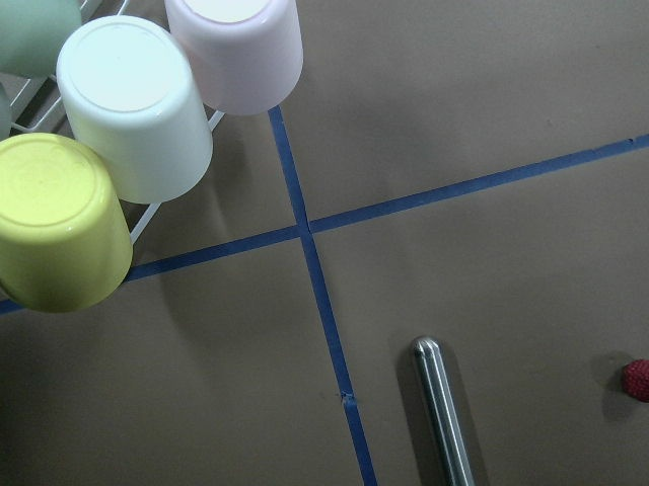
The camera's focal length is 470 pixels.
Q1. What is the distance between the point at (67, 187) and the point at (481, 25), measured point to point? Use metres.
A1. Around 0.315 metres.

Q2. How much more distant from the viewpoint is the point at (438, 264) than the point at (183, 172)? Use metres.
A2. Around 0.109 metres.

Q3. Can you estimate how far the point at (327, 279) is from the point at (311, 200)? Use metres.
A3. Around 0.062 metres.

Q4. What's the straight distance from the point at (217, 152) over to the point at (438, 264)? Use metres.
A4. Around 0.189 metres.

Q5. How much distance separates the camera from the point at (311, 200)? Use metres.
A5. Around 0.360 metres.

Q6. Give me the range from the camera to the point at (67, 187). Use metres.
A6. Around 0.211 metres.

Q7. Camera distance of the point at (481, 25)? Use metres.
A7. Around 0.363 metres.

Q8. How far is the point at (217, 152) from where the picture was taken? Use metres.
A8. Around 0.359 metres.

